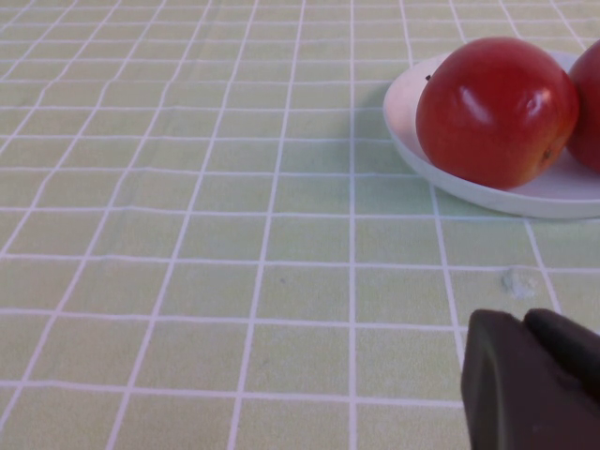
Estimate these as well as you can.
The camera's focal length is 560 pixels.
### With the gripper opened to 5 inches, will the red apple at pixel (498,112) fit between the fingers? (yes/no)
yes

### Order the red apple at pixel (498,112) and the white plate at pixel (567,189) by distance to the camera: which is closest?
the red apple

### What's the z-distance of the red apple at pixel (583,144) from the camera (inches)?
12.5 inches

